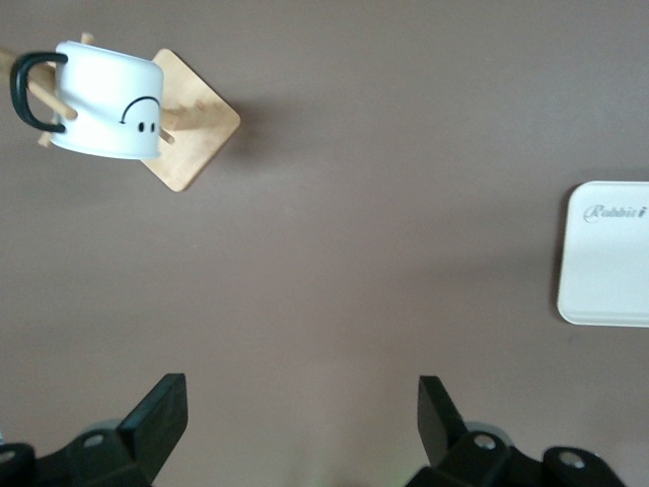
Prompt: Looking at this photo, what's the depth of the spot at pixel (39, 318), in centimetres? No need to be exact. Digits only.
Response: 69

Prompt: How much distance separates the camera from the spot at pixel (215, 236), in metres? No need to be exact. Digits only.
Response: 0.64

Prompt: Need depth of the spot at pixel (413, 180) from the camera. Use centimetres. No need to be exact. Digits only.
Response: 61

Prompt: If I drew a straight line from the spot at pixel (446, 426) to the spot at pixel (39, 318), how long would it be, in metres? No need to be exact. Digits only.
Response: 0.80

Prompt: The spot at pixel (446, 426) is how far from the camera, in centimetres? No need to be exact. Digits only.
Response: 12

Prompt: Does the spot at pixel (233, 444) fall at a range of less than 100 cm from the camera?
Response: yes

